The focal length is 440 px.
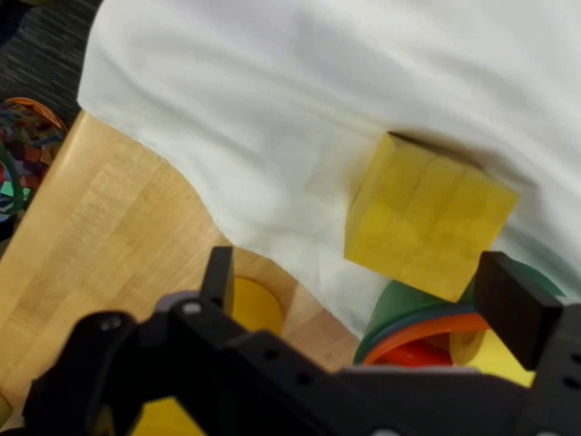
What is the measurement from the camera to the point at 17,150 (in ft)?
3.874

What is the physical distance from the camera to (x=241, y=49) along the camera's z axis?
199mm

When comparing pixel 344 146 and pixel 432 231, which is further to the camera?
pixel 344 146

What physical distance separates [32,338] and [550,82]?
37.5 cm

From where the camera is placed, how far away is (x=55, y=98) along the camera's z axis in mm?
1295

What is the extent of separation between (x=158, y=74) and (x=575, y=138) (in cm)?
19.0

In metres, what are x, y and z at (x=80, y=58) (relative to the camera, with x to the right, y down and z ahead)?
(-0.590, -0.448, 1.227)

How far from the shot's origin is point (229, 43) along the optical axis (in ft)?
0.650

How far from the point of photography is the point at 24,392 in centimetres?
37.7

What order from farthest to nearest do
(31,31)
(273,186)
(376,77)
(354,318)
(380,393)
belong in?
1. (31,31)
2. (354,318)
3. (273,186)
4. (376,77)
5. (380,393)

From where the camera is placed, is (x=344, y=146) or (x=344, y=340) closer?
(x=344, y=146)

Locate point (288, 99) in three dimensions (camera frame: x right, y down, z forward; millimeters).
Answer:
(-1, -56, 207)

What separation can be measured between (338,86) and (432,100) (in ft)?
0.138

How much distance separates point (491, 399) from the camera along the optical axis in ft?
0.290

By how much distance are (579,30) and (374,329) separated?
15.0cm

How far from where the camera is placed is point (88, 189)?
0.262m

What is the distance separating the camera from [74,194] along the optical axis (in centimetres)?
26.6

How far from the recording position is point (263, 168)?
0.748 ft

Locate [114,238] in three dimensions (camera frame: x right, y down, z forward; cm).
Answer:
(-11.1, 1.3, 27.7)

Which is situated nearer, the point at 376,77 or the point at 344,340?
the point at 376,77

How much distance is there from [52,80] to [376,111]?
1.338 m

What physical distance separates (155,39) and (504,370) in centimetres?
21.0

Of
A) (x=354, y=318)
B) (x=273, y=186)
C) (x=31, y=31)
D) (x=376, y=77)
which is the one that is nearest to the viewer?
(x=376, y=77)
